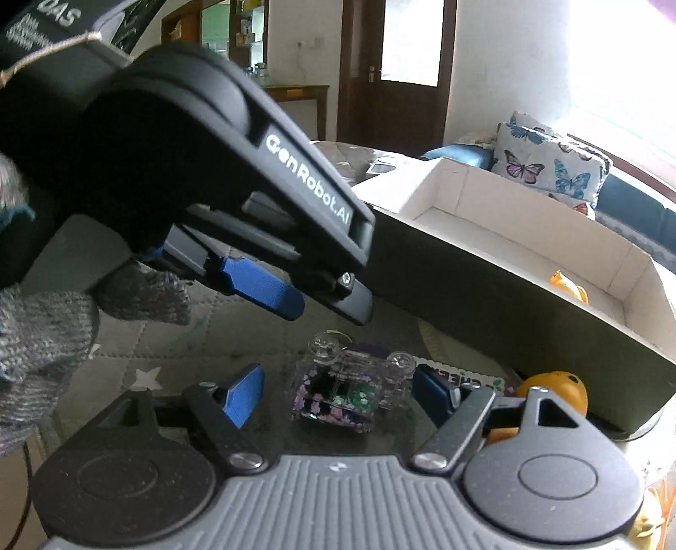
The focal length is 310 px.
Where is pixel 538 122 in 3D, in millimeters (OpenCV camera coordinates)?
(1046, -885, 1231)

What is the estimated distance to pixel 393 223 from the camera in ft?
0.654

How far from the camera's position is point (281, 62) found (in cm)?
215.4

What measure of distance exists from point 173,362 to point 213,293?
3.19 inches

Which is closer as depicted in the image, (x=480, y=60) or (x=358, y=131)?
(x=480, y=60)

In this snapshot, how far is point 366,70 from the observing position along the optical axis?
6.632ft

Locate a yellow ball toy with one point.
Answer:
(558, 389)

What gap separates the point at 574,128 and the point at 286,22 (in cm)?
235.7

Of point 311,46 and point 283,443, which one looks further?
point 311,46

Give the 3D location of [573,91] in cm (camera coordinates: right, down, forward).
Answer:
(132.9, -113.6, 113.3)

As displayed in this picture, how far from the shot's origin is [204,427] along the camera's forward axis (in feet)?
0.218

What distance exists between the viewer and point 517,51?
1.191 meters

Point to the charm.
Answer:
(342, 394)

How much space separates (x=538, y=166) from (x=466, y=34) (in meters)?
0.959

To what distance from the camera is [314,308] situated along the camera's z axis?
0.860 feet

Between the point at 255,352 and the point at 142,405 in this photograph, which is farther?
the point at 255,352

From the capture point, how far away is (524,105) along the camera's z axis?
135.6 cm

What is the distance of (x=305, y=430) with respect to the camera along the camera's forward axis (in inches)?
7.02

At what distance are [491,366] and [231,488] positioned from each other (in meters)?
0.201
